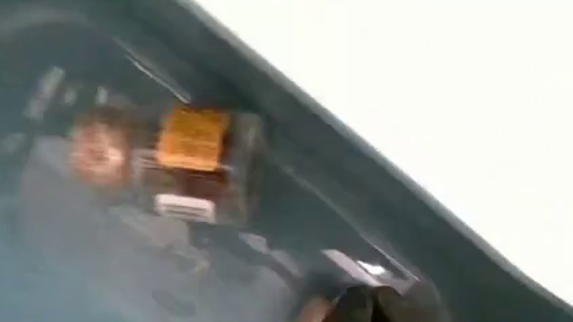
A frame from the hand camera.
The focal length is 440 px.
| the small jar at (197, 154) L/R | Left. |
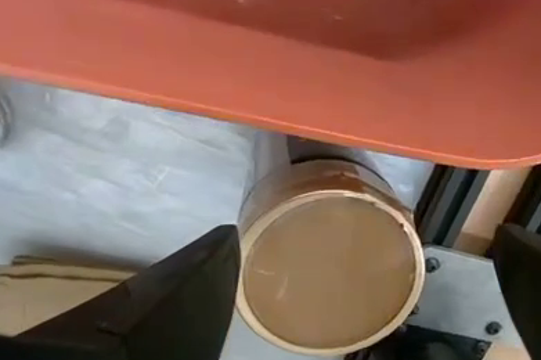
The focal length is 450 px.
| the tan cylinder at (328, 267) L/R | Left. |
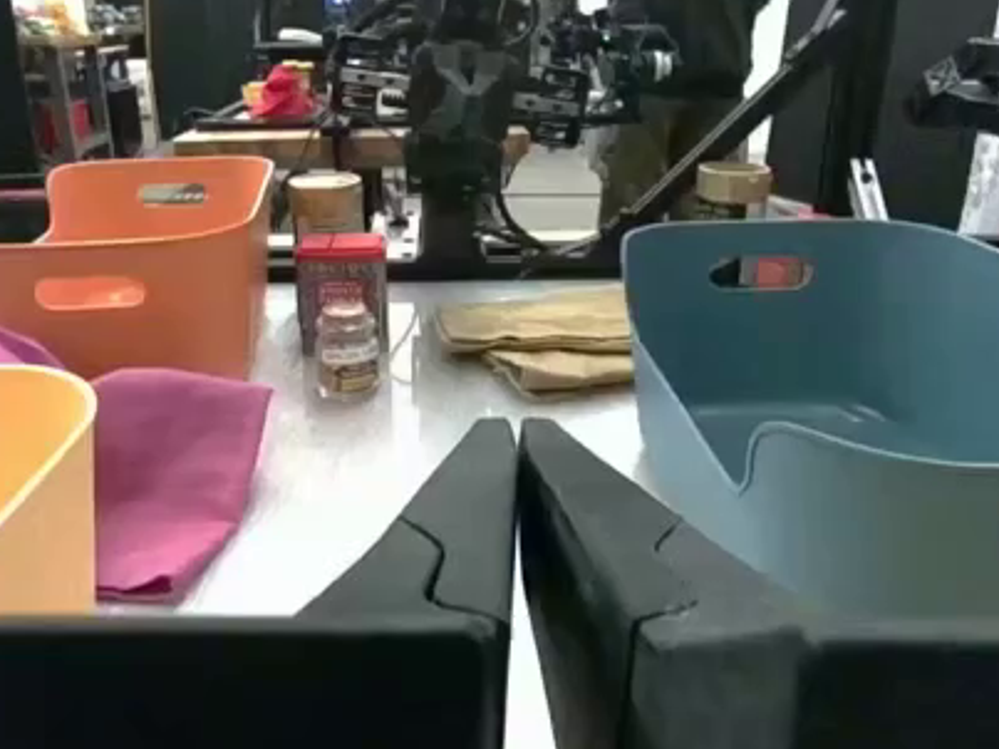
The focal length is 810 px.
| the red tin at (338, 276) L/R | Left. |
